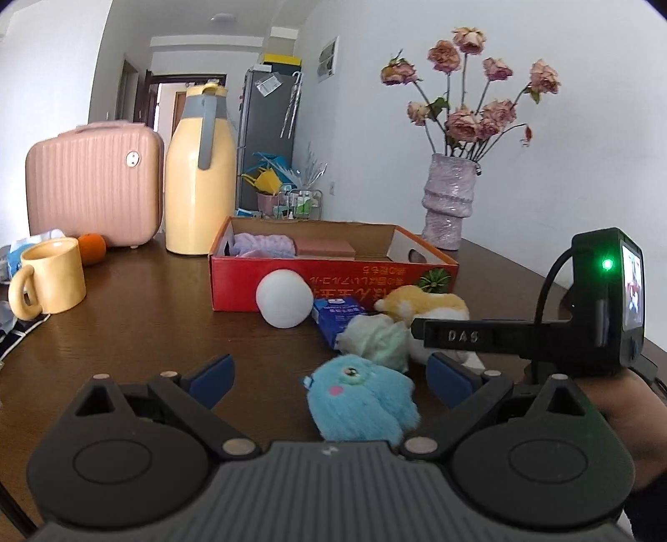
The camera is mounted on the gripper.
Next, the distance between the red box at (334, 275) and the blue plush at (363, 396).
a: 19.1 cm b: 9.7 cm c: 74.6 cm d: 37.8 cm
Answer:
a: 19.1 cm
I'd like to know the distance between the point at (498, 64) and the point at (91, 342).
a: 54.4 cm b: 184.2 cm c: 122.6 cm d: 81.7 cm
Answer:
d: 81.7 cm
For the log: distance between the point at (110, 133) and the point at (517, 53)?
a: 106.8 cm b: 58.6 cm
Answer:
a: 106.8 cm
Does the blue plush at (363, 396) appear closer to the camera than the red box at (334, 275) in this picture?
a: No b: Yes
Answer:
b: Yes
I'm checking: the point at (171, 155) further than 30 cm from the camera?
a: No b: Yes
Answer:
b: Yes
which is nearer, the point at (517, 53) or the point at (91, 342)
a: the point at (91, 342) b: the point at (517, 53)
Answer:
a: the point at (91, 342)
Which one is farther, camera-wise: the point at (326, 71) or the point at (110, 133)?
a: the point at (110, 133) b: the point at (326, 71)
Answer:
b: the point at (326, 71)
